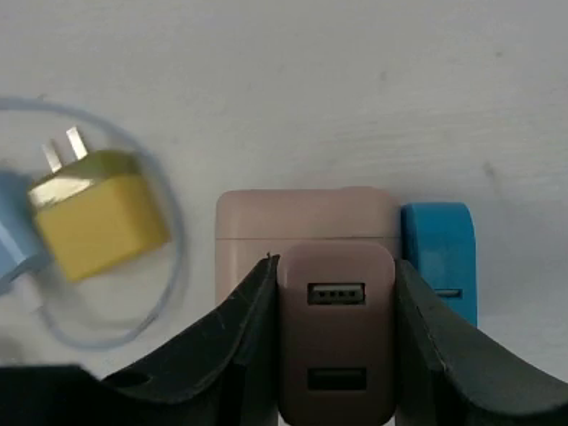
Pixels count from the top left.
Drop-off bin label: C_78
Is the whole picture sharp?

No, parts of it are blurry, especially on the left side.

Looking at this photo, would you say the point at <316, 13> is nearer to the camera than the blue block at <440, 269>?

nope

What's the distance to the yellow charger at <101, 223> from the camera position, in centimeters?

approximately 23.4 cm

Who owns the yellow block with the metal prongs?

I can't tell who owns it from the photo.

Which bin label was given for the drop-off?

C_78

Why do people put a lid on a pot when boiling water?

It traps heat, so the water boils faster.

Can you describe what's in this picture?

A dark gripper is closing around a pinkish block with port-like openings, with blue and yellow blocks and a pale cable nearby on a light surface.

